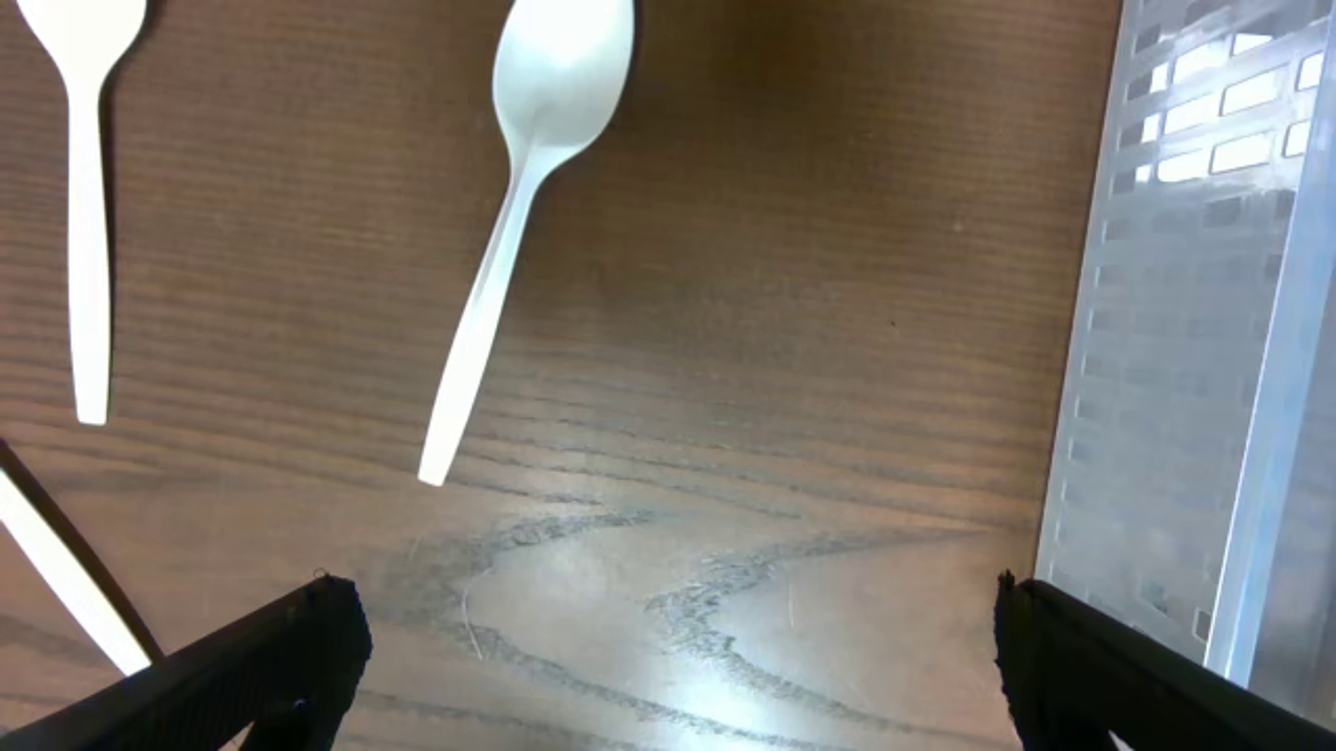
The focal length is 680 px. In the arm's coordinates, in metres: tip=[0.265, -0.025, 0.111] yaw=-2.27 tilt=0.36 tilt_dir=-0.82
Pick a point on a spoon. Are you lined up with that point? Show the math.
Spoon: pixel (564, 53)
Going straight down, the gripper lands at: (652, 442)
Error right in the image ≈ -0.028 m
Error up in the image ≈ 0.117 m
Image right, in the arm's axes = (cos(yaw), sin(yaw)) = (cos(-2.27), sin(-2.27)) = (-0.644, -0.765)
Image up, in the arm's axes = (-sin(yaw), cos(yaw)) = (0.765, -0.644)
Move = error right × image right + error up × image up = -0.028 × (-0.644, -0.765) + 0.117 × (0.765, -0.644) = (0.108, -0.054) m
New position = tip + move = (0.265, -0.025) + (0.108, -0.054) = (0.373, -0.079) m
Distance to move = √(0.108² + (-0.054)²) = 0.121 m
Lined up (within 0.02 m)? 0.121 ≥ 0.02, so no
